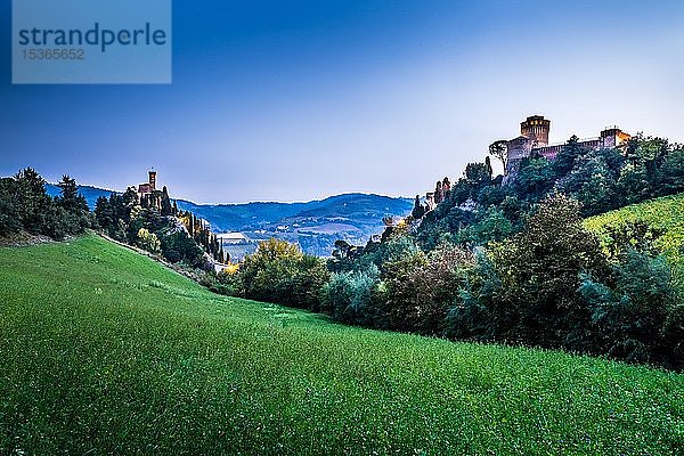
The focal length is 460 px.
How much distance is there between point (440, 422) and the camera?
7691 millimetres

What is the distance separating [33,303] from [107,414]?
13015 mm

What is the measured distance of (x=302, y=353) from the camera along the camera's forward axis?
14.4 meters

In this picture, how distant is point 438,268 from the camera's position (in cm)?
2786

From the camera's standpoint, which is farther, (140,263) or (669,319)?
(140,263)

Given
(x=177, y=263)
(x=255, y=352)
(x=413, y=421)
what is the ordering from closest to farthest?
(x=413, y=421), (x=255, y=352), (x=177, y=263)

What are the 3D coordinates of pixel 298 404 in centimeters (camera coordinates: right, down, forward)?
(-82, 327, 855)

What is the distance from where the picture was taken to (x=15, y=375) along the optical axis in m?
8.48

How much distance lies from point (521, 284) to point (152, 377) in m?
16.1

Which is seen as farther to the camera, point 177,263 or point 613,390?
point 177,263

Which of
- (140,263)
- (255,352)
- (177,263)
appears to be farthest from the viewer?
(177,263)

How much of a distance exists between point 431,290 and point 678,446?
20.2m

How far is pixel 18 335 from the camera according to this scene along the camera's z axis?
1208 cm

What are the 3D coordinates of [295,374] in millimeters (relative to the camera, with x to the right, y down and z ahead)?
(-1122, 3560, 11188)

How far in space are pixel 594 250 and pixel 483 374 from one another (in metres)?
10.1

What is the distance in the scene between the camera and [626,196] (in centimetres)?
5828

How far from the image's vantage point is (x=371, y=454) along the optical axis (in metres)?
6.43

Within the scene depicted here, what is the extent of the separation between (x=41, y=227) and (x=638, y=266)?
52.5 meters

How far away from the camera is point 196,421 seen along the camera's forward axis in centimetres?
728

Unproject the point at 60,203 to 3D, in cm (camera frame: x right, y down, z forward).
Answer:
(-3728, -325, 6106)

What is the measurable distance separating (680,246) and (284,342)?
22488 millimetres

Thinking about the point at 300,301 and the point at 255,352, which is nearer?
the point at 255,352

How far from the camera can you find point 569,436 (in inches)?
291
